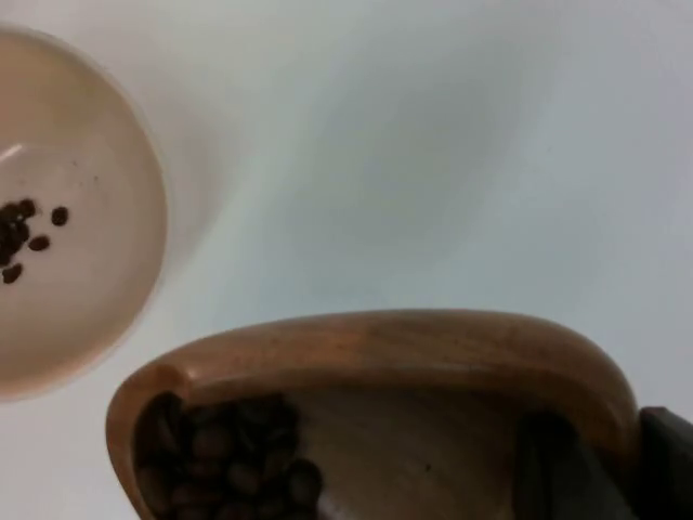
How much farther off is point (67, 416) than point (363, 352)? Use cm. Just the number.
24.9
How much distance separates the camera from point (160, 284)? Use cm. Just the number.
36.1
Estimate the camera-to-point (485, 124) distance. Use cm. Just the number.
37.0
